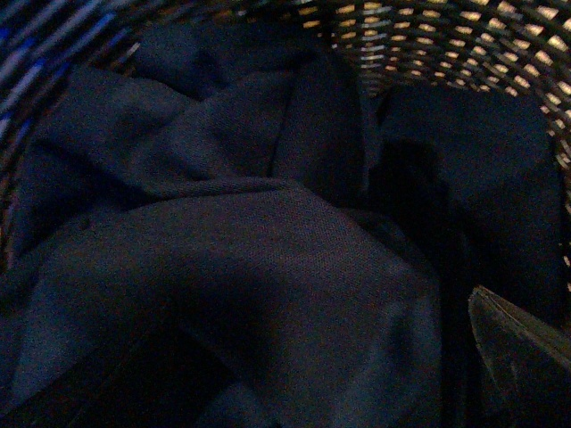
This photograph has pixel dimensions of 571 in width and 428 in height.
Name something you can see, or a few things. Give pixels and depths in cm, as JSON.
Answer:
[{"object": "clothes", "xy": [268, 242], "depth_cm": 11.3}, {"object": "wicker basket", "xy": [446, 37], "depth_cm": 17.1}]

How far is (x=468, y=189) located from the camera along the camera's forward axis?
171 mm

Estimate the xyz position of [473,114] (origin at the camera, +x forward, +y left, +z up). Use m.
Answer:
(0.179, -0.095, 0.052)

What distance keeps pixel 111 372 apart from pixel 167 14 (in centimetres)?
14.4

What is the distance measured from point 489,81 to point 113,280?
0.193 meters

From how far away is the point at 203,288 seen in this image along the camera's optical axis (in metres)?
0.104

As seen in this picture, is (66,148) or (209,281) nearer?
(209,281)

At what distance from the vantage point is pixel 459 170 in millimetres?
174

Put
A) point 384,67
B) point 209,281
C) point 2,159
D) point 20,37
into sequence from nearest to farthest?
1. point 209,281
2. point 20,37
3. point 2,159
4. point 384,67

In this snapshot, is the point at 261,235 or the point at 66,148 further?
the point at 66,148

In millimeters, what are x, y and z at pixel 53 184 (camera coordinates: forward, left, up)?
(157, 104, 15)

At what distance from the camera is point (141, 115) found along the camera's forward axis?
141 millimetres

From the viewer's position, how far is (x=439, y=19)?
0.163 meters

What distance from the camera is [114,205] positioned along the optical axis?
15.8 cm

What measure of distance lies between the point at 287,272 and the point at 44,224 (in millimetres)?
126

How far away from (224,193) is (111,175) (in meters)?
0.051

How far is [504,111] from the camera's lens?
0.568 ft

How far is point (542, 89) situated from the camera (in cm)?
16.4
